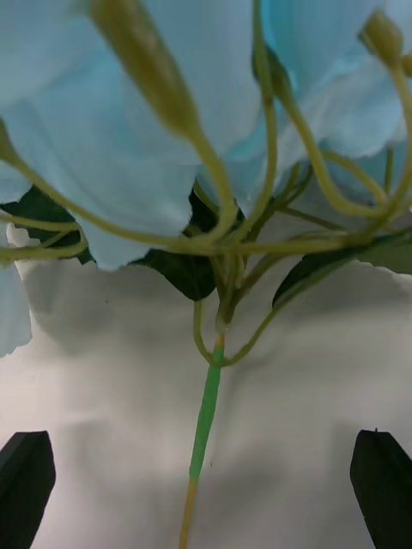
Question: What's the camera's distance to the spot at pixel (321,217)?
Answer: 12.4 cm

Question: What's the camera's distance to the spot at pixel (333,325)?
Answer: 12.8 cm

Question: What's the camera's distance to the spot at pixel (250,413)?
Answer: 12.8 cm

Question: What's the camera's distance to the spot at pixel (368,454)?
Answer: 9.6 cm

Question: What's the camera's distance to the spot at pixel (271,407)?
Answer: 12.9 cm

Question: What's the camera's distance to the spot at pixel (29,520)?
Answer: 8.8 cm

